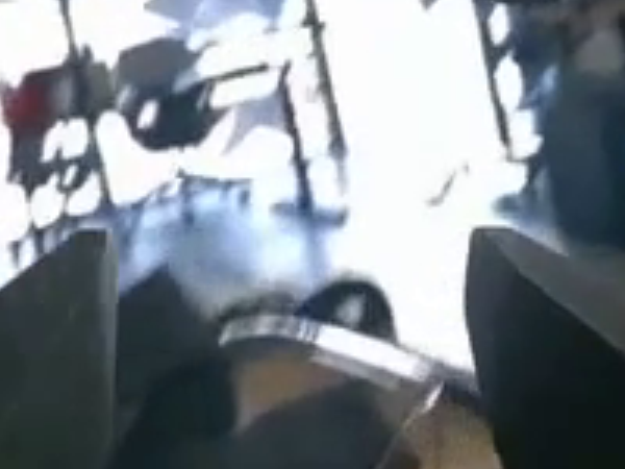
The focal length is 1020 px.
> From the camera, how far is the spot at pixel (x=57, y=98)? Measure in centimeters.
380.1 centimeters.
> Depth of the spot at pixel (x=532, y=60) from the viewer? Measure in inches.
151.2 inches.
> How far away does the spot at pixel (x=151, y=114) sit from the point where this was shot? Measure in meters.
3.888 meters.
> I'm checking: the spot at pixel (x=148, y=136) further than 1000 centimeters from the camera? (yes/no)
No.
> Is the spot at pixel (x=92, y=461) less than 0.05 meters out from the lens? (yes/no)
No.
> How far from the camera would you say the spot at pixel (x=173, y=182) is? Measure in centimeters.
393.5 centimeters.
